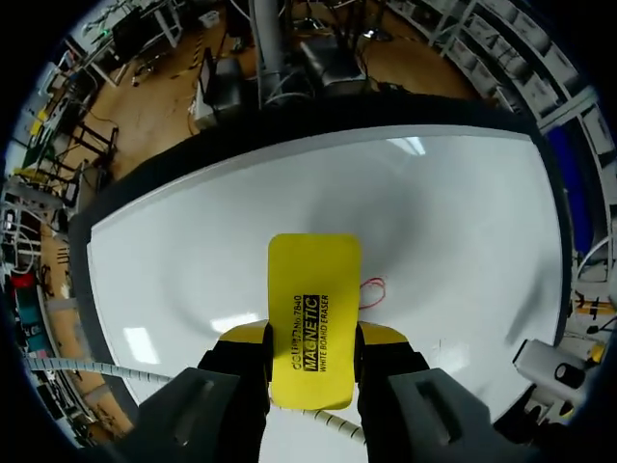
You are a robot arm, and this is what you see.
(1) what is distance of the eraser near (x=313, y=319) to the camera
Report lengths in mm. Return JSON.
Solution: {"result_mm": 90}
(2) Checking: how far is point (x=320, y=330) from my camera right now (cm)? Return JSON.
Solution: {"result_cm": 8.9}
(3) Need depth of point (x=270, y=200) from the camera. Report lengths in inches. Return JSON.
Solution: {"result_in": 7.0}
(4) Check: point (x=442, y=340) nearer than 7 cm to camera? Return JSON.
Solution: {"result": false}
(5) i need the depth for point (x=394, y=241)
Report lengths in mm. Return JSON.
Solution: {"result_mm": 177}
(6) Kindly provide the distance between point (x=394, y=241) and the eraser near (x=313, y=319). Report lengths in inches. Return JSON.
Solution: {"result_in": 4.7}
